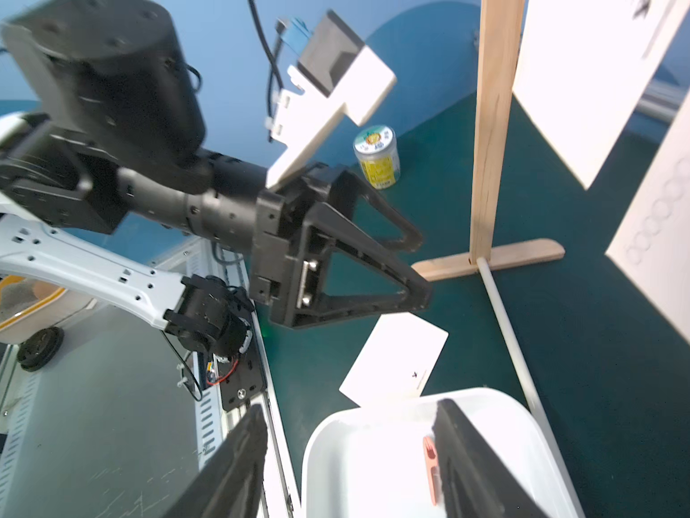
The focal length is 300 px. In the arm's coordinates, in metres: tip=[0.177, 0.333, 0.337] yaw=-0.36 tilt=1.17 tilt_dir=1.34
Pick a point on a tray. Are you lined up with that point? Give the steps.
Tray: pixel (519, 411)
Going straight down, the gripper lands at: (426, 492)
Offset right in the image ≈ 0.107 m
Offset up in the image ≈ 0.059 m
Image right, in the arm's axes = (cos(yaw), sin(yaw)) = (cos(-0.36), sin(-0.36)) = (0.936, -0.352)
Image up, in the arm's axes = (-sin(yaw), cos(yaw)) = (0.352, 0.936)
Move = offset right × image right + offset up × image up = 0.107 × (0.936, -0.352) + 0.059 × (0.352, 0.936) = (0.121, 0.018) m
Target = tip + move = (0.177, 0.333) + (0.121, 0.018) = (0.298, 0.351) m
Length of the move = √(0.121² + 0.018²) = 0.122 m
Lined up (within 0.02 m)? 0.122 ≥ 0.02, so no
